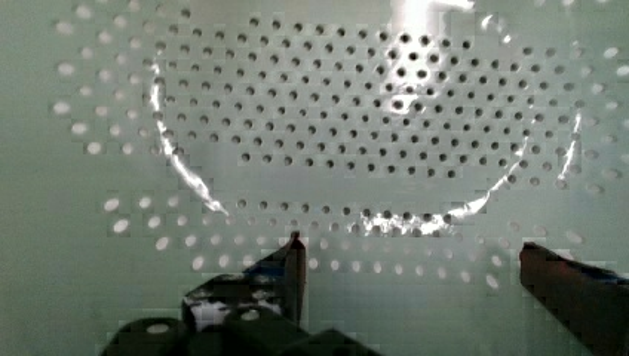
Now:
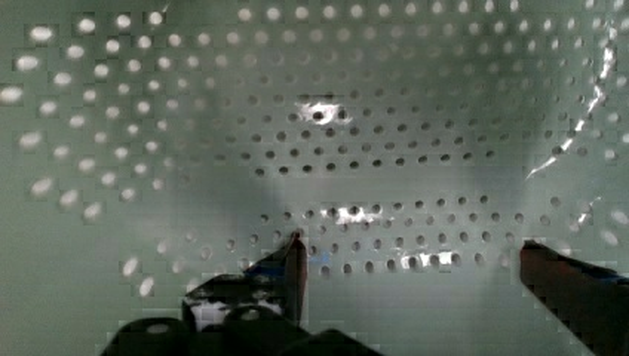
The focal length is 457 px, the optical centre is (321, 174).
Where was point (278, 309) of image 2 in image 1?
on the gripper
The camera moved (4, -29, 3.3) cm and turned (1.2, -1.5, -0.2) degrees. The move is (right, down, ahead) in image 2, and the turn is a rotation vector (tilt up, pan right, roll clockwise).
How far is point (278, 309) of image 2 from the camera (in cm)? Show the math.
Match in image 1: it moves with the camera, so can't triangulate
Estimated depth: about 11.0 cm
